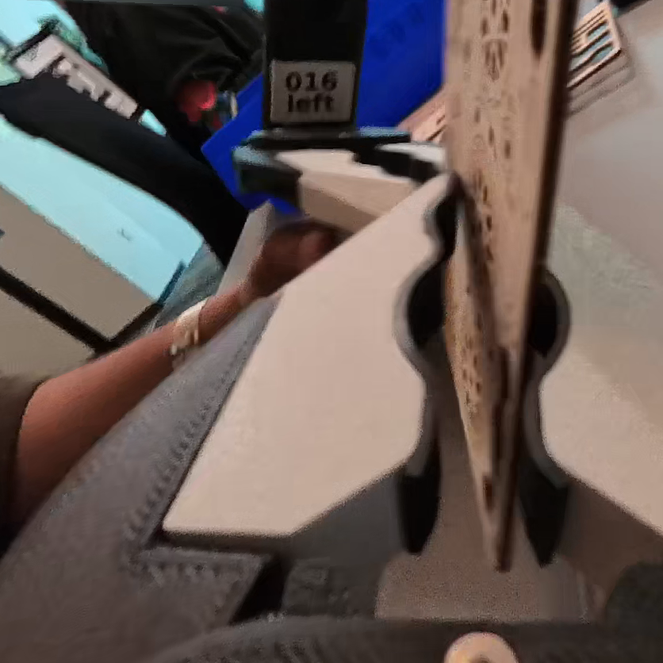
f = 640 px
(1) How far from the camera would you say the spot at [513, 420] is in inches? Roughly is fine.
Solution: ~4 inches
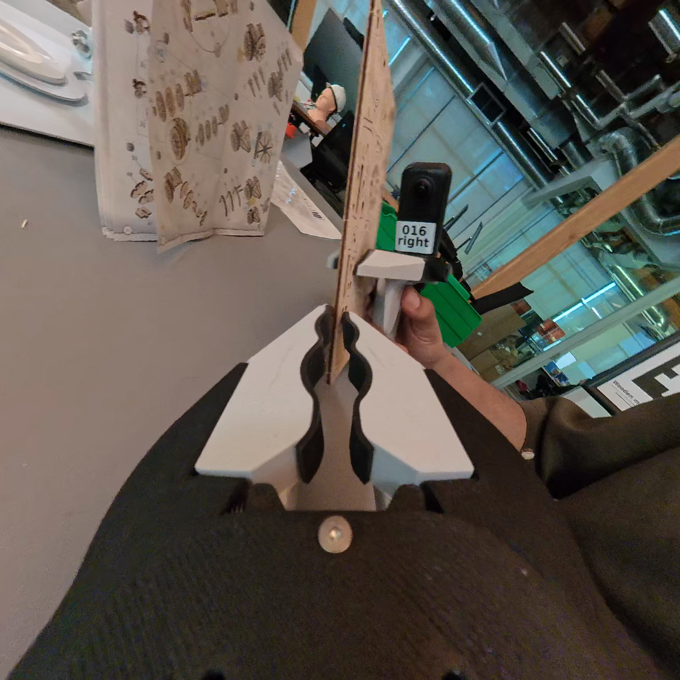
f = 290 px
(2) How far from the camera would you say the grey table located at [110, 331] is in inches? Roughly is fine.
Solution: ~6 inches
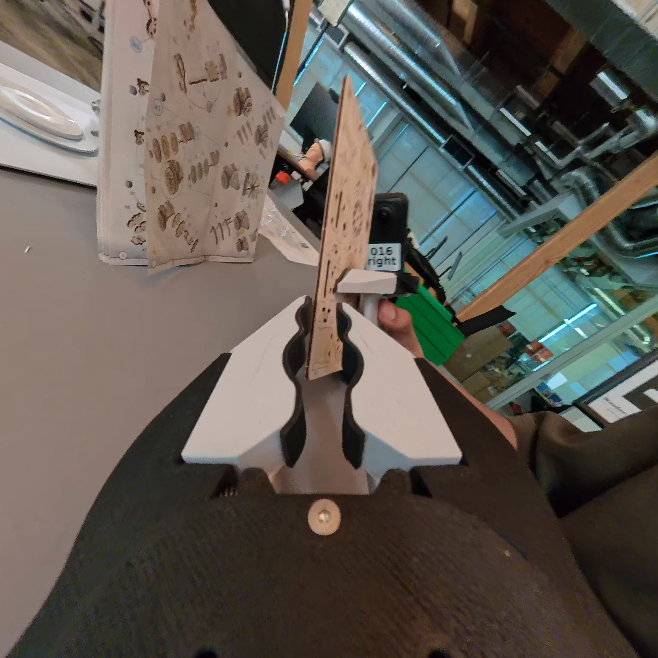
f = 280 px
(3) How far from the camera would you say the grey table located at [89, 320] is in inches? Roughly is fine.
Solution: ~6 inches
